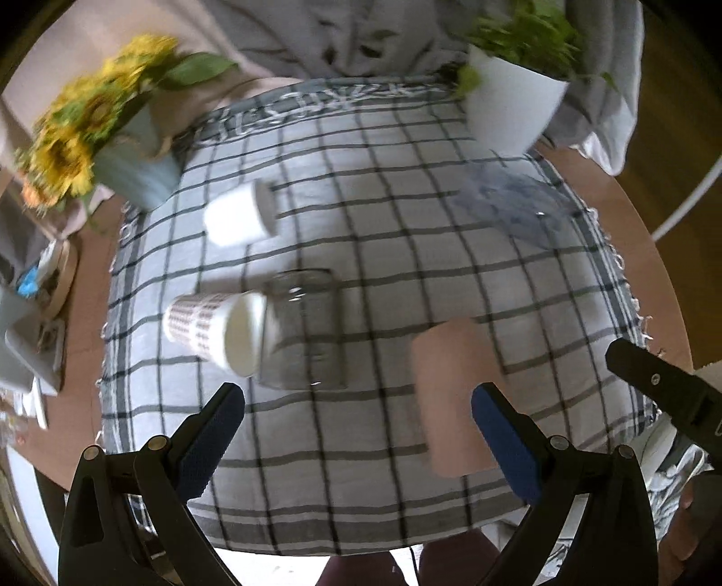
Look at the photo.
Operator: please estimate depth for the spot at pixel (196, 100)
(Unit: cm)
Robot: Approx. 31 cm.
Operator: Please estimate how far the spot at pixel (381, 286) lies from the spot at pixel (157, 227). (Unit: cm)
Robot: Approx. 34 cm.
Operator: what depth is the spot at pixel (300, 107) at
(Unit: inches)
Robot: Approx. 15 in.
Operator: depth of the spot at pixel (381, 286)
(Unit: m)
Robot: Approx. 0.27 m.
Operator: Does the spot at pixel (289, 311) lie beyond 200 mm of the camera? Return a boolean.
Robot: True
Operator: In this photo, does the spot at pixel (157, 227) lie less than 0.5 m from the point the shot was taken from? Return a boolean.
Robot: True
